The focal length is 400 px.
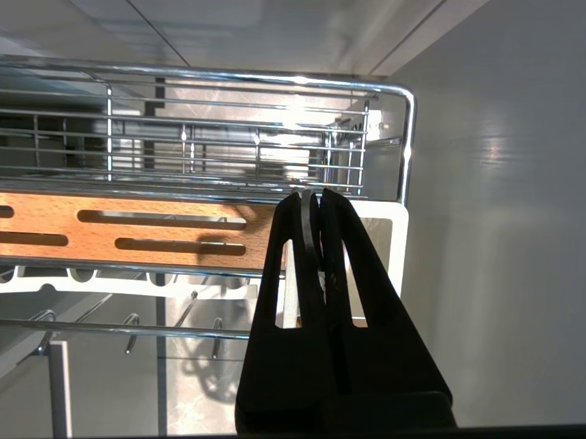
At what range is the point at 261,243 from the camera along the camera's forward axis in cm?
26.8

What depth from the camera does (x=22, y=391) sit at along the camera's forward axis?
0.40m

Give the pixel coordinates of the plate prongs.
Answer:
(130, 325)

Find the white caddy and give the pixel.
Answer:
[386, 222]

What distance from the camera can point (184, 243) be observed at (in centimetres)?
27.1

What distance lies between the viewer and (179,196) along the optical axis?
0.877 ft

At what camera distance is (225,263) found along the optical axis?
0.887 ft

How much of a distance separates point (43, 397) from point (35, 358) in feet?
0.15

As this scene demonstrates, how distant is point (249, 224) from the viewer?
26.7 cm

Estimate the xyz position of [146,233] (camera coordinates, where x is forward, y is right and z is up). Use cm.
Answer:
(27.0, -10.0, -0.9)

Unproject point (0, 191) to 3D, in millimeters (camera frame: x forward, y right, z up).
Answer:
(270, -203, 20)

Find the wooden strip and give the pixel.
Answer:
(47, 229)

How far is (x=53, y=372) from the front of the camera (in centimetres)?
44.9

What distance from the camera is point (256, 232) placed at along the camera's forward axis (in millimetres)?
268
